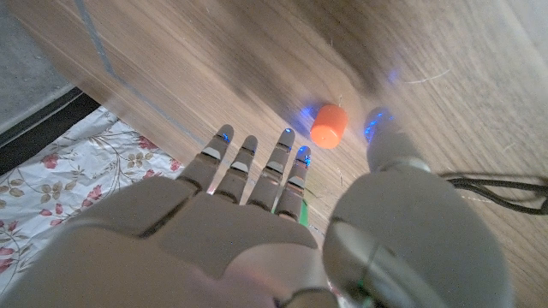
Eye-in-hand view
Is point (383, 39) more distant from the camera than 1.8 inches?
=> yes
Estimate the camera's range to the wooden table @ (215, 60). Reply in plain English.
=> The distance between the lens and the wooden table @ (215, 60) is 7.5 inches.
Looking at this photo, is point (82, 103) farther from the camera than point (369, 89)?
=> yes
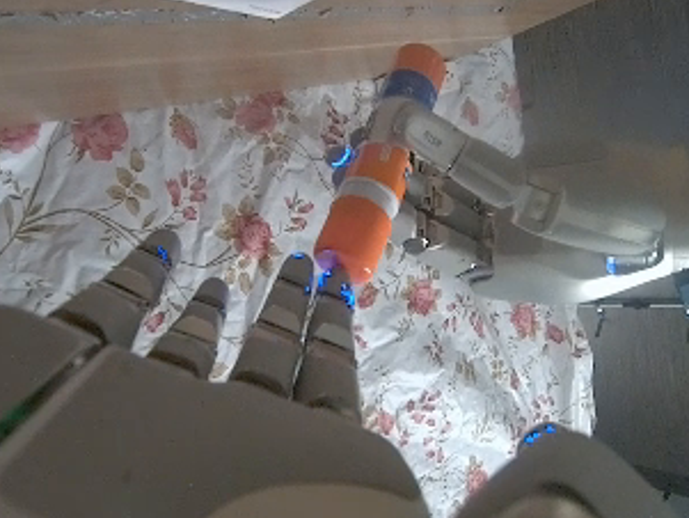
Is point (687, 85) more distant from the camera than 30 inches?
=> yes
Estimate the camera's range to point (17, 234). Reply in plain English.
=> The distance between the lens and point (17, 234) is 19.6 inches.
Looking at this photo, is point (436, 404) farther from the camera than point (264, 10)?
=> yes
